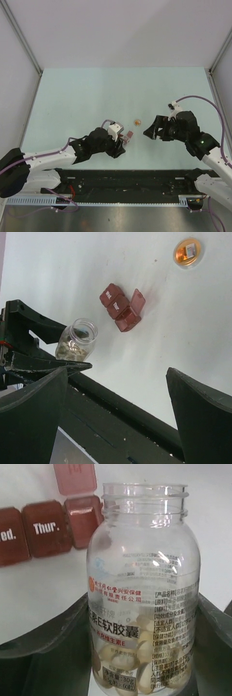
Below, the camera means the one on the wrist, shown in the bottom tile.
- What's the range from the camera to the dark red pill box at column 32, row 533? I need it in mm.
- The camera is 179 mm from the dark red pill box at column 32, row 533.
- How wide do my fingers need to spread to hold the dark red pill box at column 32, row 533? I need it in mm.
- My estimate is 28 mm.
